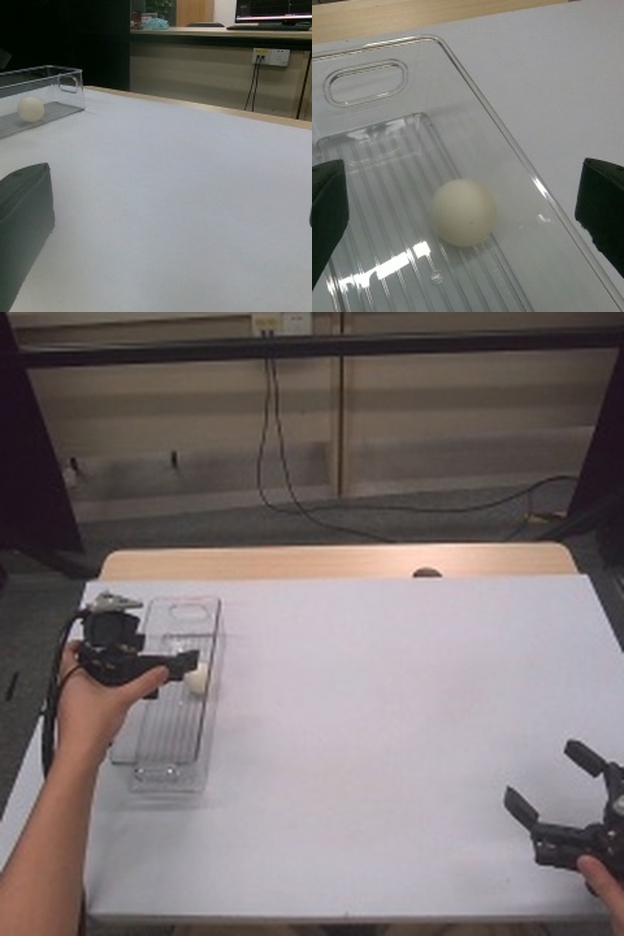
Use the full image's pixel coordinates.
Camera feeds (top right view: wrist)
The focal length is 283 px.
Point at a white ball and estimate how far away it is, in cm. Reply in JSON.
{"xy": [464, 212], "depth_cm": 15.6}
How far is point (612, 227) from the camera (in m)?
0.08
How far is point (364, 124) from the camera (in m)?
0.22
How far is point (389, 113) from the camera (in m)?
0.23
